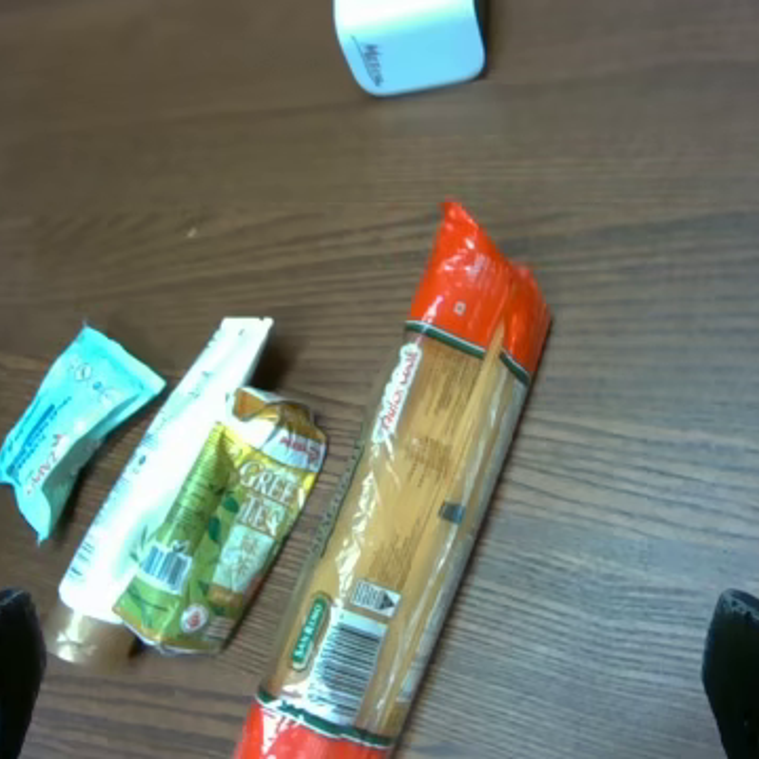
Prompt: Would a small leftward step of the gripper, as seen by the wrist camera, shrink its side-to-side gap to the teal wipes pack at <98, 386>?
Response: yes

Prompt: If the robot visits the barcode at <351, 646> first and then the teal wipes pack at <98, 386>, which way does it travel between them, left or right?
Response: left

